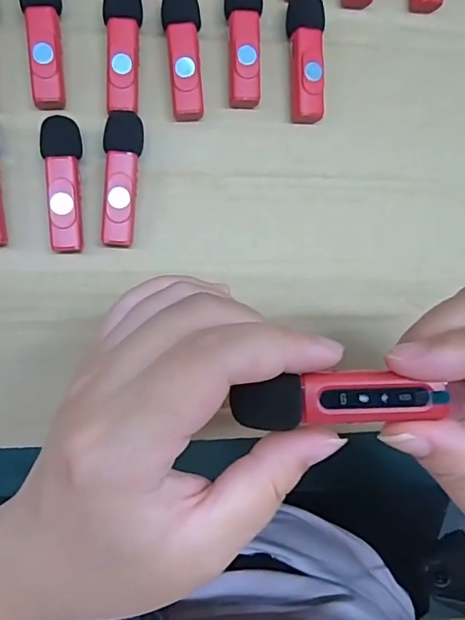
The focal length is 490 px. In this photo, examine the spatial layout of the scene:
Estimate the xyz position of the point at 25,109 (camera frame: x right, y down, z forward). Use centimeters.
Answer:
(-10.8, -10.5, 24.4)

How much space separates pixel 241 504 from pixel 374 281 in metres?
0.164

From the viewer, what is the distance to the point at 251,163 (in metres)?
0.264

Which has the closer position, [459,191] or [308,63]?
[308,63]

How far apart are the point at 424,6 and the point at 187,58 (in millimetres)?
142

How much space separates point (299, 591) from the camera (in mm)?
338

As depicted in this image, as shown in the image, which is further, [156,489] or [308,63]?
[308,63]

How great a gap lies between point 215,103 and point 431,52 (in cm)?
13.3

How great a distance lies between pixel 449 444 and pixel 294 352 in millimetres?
57

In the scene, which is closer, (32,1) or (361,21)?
(32,1)

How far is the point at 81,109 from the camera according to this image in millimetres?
244

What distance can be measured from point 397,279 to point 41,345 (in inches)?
7.65

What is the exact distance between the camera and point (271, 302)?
10.29 inches

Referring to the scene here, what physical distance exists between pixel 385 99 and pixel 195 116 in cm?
11.3

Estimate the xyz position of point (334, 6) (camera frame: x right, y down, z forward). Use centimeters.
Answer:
(5.6, -16.9, 27.4)

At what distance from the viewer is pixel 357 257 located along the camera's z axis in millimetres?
273

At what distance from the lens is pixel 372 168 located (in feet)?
0.924

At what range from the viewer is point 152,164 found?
0.251 metres

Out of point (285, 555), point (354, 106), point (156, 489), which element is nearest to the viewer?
point (156, 489)

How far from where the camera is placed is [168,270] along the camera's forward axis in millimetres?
254

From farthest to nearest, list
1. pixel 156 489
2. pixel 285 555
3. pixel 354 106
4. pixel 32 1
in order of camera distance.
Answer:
1. pixel 285 555
2. pixel 354 106
3. pixel 32 1
4. pixel 156 489

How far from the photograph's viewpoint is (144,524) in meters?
0.134

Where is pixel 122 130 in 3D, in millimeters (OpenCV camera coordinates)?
(-56, -90, 238)
